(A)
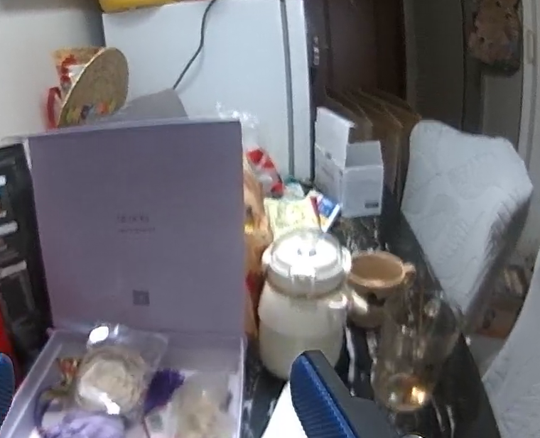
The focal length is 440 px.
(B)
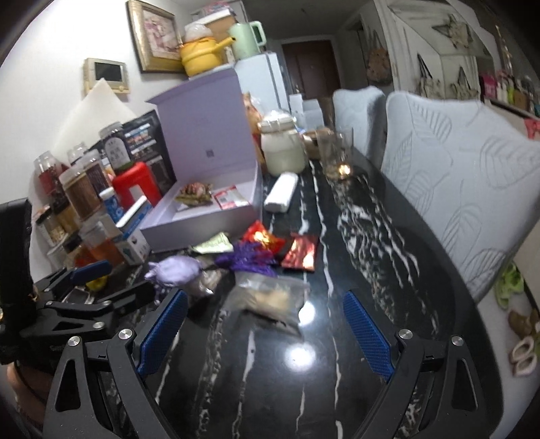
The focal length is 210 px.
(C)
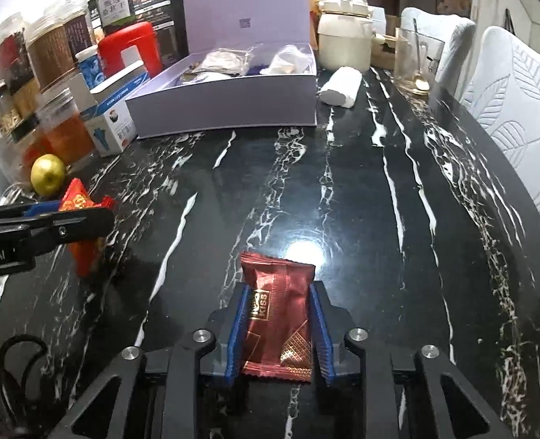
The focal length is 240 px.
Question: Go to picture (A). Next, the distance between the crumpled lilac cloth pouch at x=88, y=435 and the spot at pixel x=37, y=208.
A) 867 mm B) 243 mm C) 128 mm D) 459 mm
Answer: B

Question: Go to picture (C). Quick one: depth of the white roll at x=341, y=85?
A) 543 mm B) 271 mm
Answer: B

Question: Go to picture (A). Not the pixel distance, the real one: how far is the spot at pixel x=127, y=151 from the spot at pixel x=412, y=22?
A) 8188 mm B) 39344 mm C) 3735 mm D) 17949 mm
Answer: C

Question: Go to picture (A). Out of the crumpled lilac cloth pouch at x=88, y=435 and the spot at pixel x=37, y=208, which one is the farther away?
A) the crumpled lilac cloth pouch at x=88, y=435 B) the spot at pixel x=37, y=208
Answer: B

